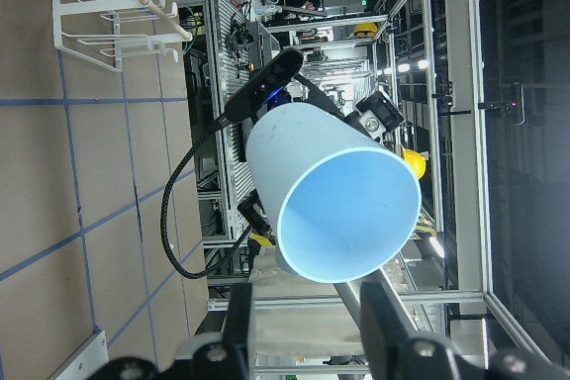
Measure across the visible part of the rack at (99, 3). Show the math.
Physical span ≈ 23.6 cm
Edges: (53, 21), (182, 28)
Span in the image = sqrt((182 - 53)^2 + (28 - 21)^2) = 129 px
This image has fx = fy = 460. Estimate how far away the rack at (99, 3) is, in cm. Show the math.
Distance = focal length * physical span / span in the image = 460 * 23.6 / 129 = 84.2 cm
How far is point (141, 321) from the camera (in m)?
1.055
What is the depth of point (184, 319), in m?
1.342
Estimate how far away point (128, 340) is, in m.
0.988
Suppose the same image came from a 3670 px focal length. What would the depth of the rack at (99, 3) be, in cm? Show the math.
Distance = focal length * physical span / span in the image = 3670 * 23.6 / 129 = 671.4 cm
